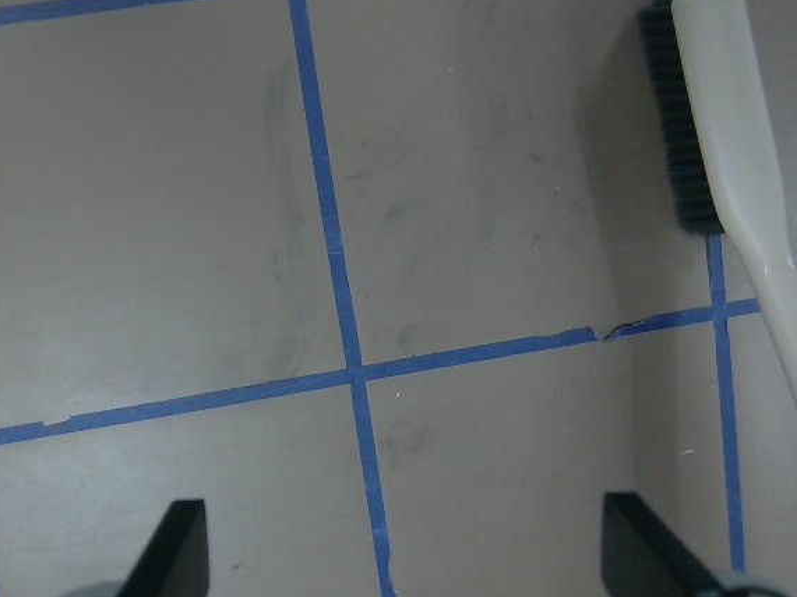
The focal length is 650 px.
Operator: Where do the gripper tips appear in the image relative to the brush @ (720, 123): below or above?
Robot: The gripper tips appear below the brush @ (720, 123) in the image.
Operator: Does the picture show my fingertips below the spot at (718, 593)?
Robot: No.
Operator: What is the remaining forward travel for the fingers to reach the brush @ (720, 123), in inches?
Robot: 8.0 in along the approach axis.
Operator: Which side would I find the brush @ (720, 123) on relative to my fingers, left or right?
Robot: It's right for the brush @ (720, 123).
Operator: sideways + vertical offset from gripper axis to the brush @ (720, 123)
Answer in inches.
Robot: Move 7.2 in right and 4.8 in up.
